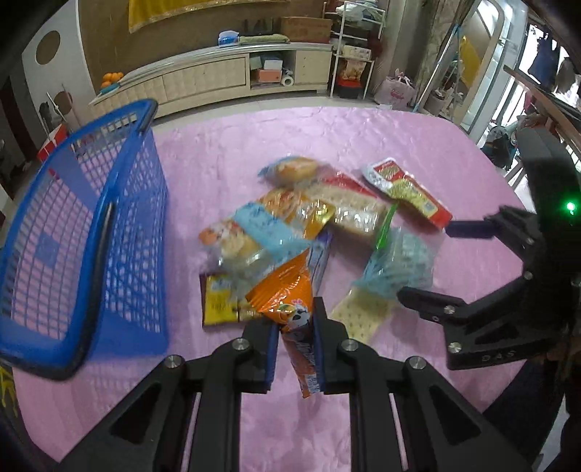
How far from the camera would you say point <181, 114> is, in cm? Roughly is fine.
120 cm
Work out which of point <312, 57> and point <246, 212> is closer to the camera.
Point <246, 212>
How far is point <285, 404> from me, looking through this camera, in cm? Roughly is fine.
15 cm
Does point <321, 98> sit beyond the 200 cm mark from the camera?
No
